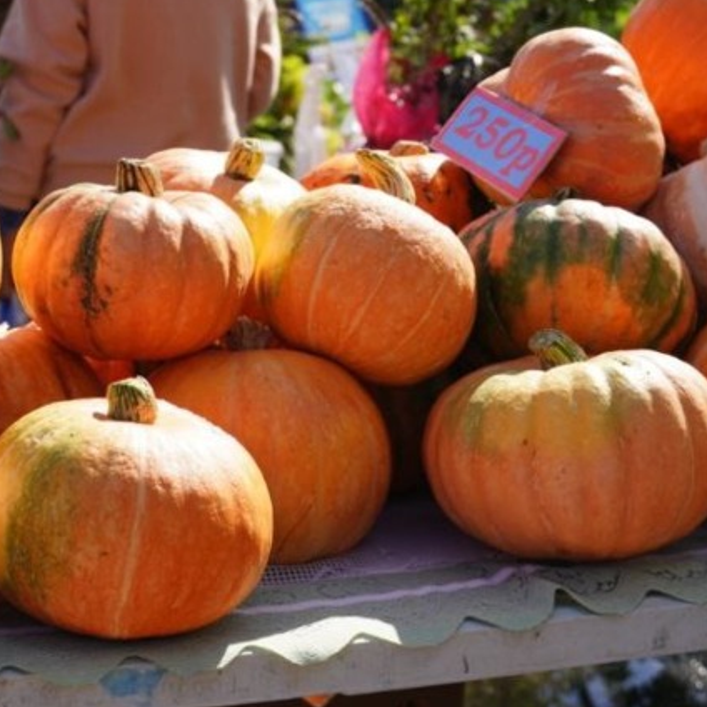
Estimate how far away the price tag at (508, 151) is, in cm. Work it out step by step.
Opposite edges: (456, 109), (543, 173)
Actual size ≈ 14.9 cm
Size in pixels = √((543 - 456)² + (173 - 109)²) = 108 px
Focal length ≈ 1540 px
Depth = focal length · actual size / size in pixels = 1540 · 14.9 / 108 = 212.5 cm
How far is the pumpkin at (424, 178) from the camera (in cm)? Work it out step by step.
Opposite edges: (309, 170), (474, 219)
Actual size ≈ 25.2 cm
Size in pixels = √((474 - 309)² + (219 - 170)²) = 172 px
Depth = focal length · actual size / size in pixels = 1540 · 25.2 / 172 = 225.6 cm
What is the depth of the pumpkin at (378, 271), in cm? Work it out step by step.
Opposite edges: (253, 283), (477, 283)
Actual size ≈ 27.1 cm
Size in pixels = 477 - 253 = 224 px
Depth = focal length · actual size / size in pixels = 1540 · 27.1 / 224 = 186.3 cm
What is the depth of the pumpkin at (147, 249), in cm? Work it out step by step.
Opposite edges: (10, 261), (254, 261)
Actual size ≈ 29.1 cm
Size in pixels = 254 - 10 = 244 px
Depth = focal length · actual size / size in pixels = 1540 · 29.1 / 244 = 183.7 cm
